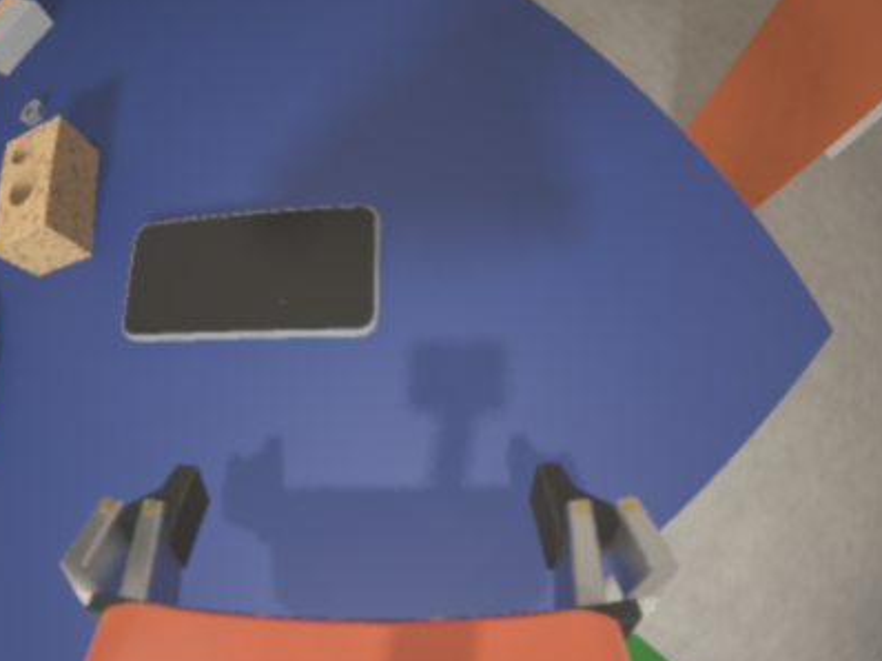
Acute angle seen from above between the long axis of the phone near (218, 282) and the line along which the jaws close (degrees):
1
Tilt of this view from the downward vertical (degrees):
14
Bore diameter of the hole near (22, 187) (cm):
2.4
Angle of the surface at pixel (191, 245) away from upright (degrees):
90
